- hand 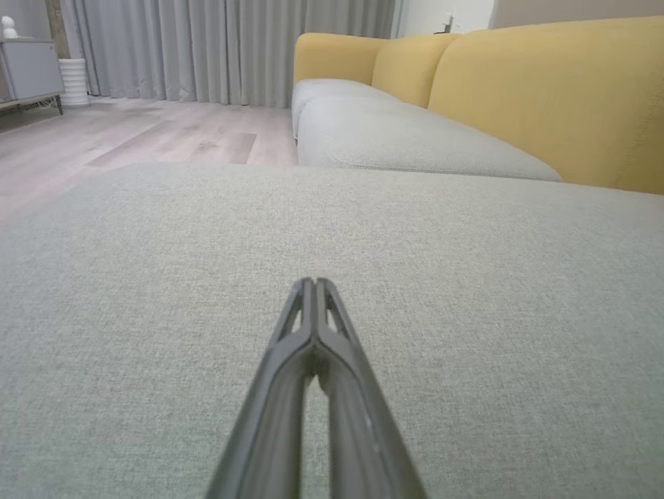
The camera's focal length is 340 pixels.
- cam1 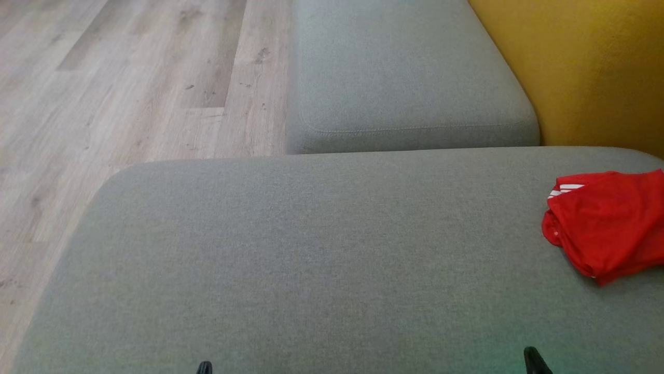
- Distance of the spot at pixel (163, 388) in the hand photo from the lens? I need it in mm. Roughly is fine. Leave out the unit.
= 166
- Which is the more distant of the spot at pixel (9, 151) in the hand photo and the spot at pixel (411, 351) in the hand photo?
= spot at pixel (9, 151) in the hand photo
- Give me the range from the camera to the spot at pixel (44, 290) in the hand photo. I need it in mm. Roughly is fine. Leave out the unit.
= 210
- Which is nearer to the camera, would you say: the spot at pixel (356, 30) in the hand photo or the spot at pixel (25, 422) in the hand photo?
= spot at pixel (25, 422) in the hand photo
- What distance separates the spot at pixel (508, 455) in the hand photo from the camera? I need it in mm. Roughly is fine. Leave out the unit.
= 163
